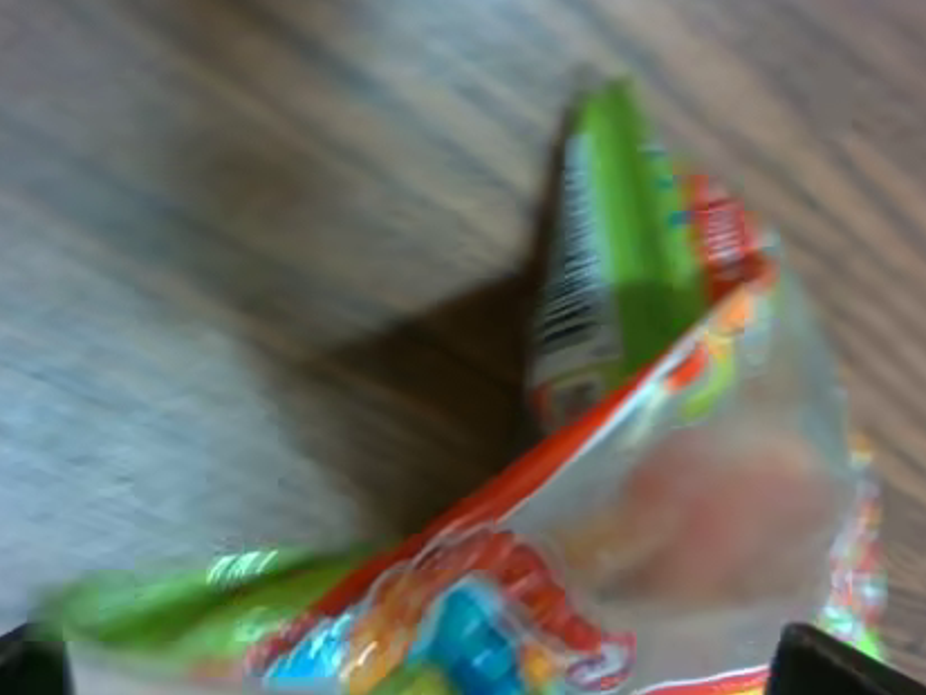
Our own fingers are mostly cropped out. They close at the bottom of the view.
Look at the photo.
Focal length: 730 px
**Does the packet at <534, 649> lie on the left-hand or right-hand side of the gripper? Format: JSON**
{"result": "right"}

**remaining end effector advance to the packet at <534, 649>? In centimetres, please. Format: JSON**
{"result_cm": 2.2}

